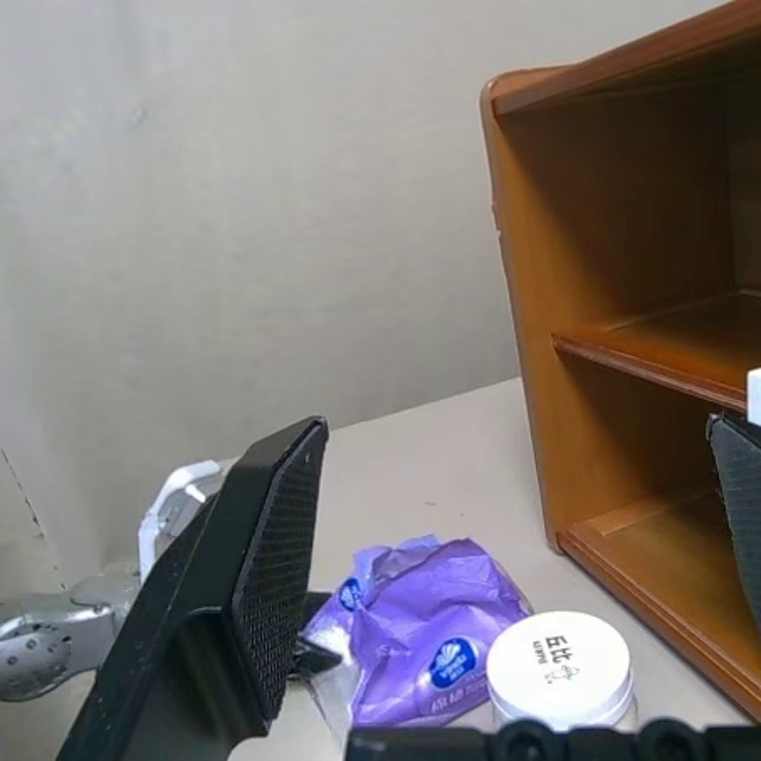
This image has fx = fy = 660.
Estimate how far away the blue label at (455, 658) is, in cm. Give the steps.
Actual size ≈ 2.4 cm
Opposite edges: (430, 678), (471, 646)
Size in the image = √((471 - 430)² + (678 - 646)²) = 52 px
Depth = focal length × actual size / size in the image = 660 × 2.4 / 52 = 30.5 cm
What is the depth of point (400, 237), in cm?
100.0
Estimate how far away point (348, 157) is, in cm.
94.0
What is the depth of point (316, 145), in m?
0.920
